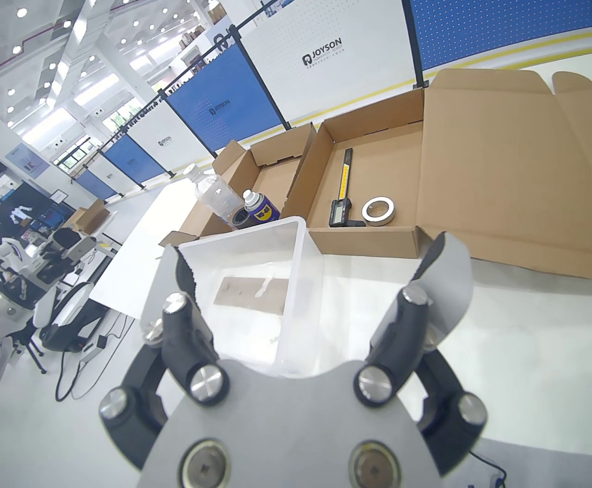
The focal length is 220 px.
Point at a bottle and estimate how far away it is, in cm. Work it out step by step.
Pixel: (212, 190)
Endpoints: (185, 169), (237, 210)
Apparent size = sqrt((237 - 185)**2 + (210 - 169)**2) = 66 px
Real size ~ 12.7 cm
Distance = focal length * real size / apparent size = 220 * 12.7 / 66 = 42.3 cm
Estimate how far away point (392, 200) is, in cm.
36.2
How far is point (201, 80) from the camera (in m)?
2.550
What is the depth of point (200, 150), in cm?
369.4
